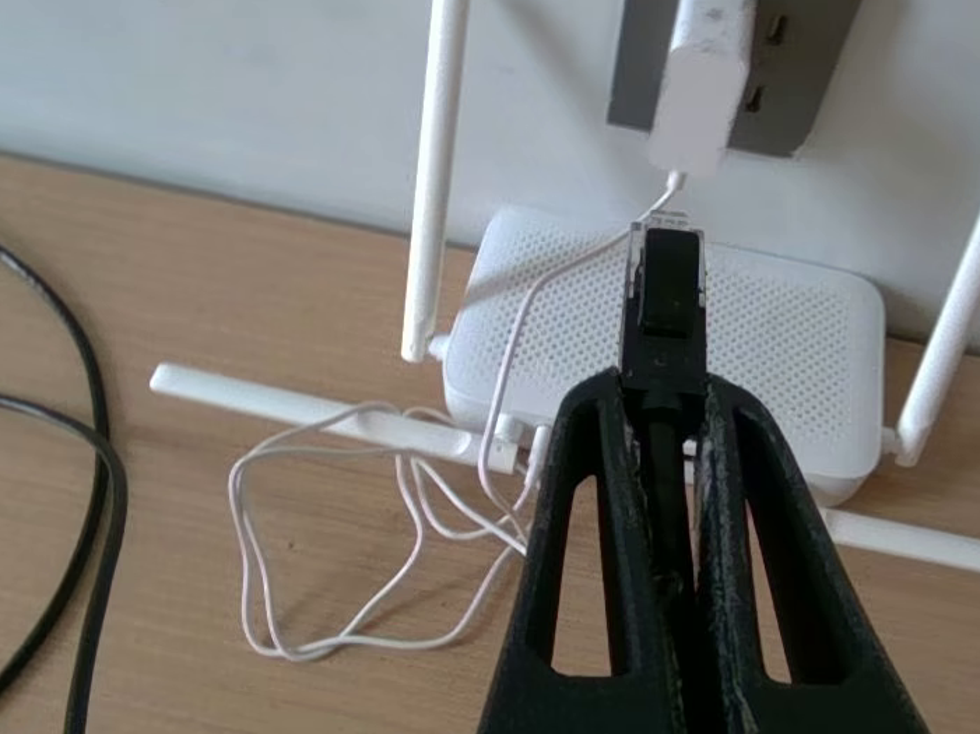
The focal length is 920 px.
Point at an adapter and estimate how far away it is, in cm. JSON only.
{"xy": [706, 69], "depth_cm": 30.9}
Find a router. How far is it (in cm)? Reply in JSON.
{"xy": [793, 334], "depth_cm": 41.7}
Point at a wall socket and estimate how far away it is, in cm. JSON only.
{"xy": [793, 55], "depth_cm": 34.0}
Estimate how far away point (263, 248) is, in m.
0.458
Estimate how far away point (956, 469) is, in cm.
43.5
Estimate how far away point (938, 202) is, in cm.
39.5
